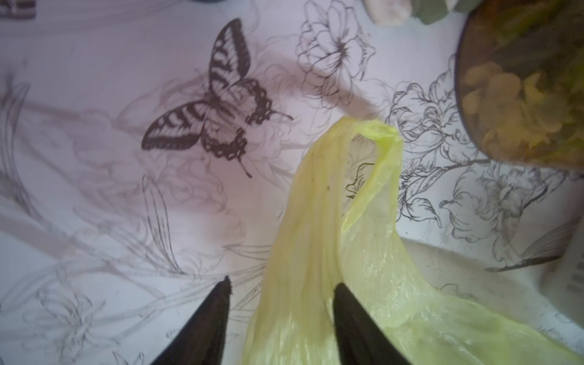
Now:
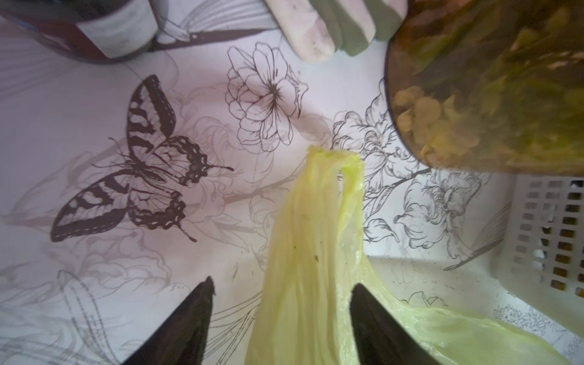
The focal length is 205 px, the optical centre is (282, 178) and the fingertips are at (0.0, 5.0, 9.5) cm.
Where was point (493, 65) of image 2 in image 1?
out of view
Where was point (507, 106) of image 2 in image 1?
out of view
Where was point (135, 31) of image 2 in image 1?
out of view
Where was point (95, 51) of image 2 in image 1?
out of view
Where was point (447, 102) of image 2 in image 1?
[530, 79]
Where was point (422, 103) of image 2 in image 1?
[497, 80]
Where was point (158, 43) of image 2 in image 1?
out of view
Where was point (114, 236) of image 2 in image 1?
[187, 156]
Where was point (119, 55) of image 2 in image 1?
out of view
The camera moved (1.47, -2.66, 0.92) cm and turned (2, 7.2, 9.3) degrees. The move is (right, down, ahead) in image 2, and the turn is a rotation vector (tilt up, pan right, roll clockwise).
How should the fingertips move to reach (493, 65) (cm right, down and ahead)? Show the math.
Same point in image 1: out of view, so can't triangulate
Estimated depth ≈ 10.9 cm
Right of the camera ≈ 11.2 cm
Down from the camera ≈ -5.6 cm
Offset = (right, down, depth) - fingertips = (11.2, -5.6, 10.9) - (0.0, 5.0, 9.5) = (11.2, -10.6, 1.4) cm
Between the fingers? no
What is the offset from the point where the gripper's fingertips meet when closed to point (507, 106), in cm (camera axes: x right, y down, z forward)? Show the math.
Same point in image 1: out of view, so can't triangulate
Estimated depth ≈ 11.1 cm
Right of the camera ≈ 12.2 cm
Down from the camera ≈ -3.6 cm
Offset = (right, down, depth) - fingertips = (12.2, -3.6, 11.1) - (0.0, 5.0, 9.5) = (12.2, -8.6, 1.6) cm
Between the fingers? no
